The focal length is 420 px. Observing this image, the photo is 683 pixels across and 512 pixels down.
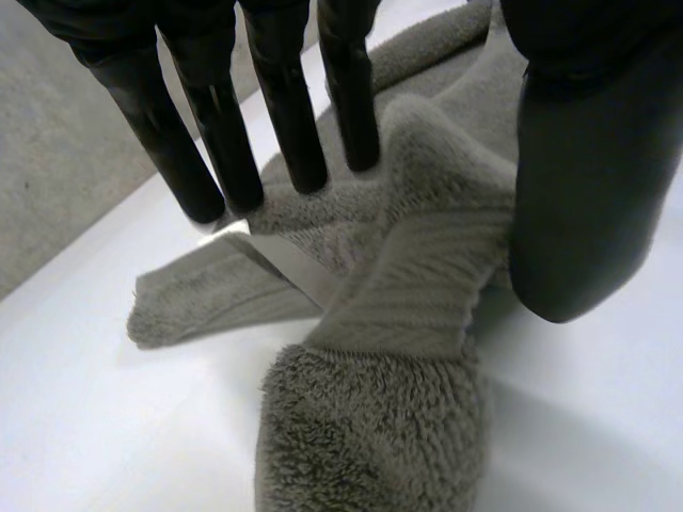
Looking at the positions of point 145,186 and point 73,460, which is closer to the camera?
point 73,460

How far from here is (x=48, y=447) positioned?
1.053 feet

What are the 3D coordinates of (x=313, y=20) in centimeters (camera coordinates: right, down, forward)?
(-5.9, -48.0, 83.6)

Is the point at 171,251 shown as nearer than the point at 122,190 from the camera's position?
Yes

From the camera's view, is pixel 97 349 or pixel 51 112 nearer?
pixel 97 349

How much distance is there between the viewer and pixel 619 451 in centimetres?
18.6

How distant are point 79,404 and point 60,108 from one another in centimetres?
47.6

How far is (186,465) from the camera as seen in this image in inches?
10.39

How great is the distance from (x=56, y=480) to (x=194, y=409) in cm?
11.2

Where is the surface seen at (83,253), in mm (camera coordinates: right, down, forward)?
(-367, -9, 590)

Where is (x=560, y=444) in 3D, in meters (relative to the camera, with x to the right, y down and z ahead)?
(0.102, 0.087, 0.195)

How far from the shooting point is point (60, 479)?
293 mm

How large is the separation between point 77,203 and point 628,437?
728 mm

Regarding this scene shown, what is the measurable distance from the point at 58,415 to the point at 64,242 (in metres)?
0.391

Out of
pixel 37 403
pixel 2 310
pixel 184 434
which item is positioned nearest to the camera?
pixel 184 434

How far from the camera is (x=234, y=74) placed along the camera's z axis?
0.757 metres

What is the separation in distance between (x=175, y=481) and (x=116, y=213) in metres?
0.510

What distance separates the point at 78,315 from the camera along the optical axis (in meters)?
0.454

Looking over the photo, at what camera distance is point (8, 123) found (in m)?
0.575

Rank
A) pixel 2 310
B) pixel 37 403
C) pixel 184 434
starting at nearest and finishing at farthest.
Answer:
pixel 184 434 → pixel 37 403 → pixel 2 310

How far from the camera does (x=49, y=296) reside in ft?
1.751

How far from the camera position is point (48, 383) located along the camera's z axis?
38.3 centimetres

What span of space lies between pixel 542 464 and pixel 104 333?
386 millimetres
